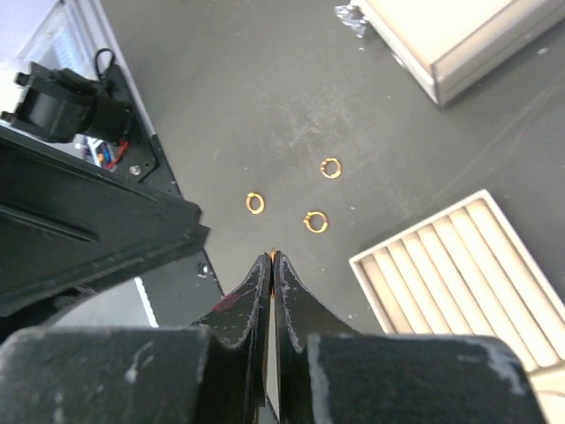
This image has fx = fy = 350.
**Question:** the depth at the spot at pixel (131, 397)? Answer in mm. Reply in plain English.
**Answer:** The scene depth at the spot at pixel (131, 397) is 30 mm.

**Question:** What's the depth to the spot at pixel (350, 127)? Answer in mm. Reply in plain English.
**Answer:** The distance from the camera to the spot at pixel (350, 127) is 366 mm.

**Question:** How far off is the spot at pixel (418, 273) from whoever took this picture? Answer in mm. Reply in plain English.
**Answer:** Along the camera's viewing axis, the spot at pixel (418, 273) is 315 mm out.

